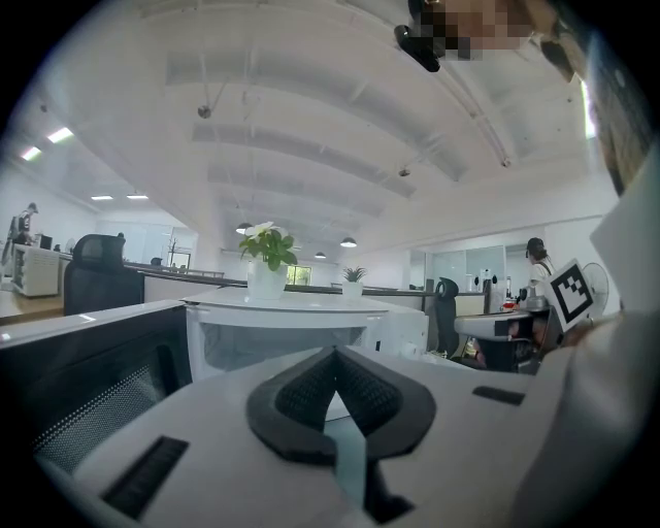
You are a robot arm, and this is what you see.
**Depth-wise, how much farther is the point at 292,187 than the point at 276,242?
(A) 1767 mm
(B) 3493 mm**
(B)

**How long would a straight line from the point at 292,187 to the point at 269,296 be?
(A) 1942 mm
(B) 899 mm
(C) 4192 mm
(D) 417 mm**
(C)

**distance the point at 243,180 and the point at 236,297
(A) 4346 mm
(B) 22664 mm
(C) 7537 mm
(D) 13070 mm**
(A)

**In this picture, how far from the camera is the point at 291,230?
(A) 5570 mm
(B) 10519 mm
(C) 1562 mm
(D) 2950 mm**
(A)

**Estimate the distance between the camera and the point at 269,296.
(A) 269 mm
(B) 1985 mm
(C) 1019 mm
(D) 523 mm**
(A)

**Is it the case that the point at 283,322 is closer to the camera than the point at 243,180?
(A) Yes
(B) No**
(A)

